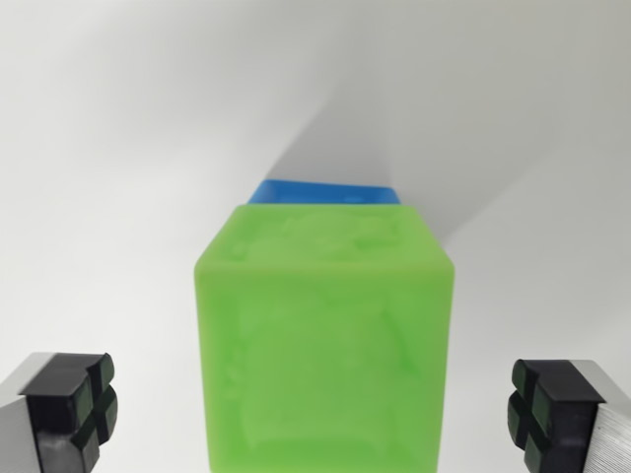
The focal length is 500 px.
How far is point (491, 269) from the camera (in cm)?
21.0
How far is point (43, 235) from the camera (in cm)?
20.9
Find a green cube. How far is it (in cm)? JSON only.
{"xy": [325, 300], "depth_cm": 10.6}
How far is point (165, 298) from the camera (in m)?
0.216
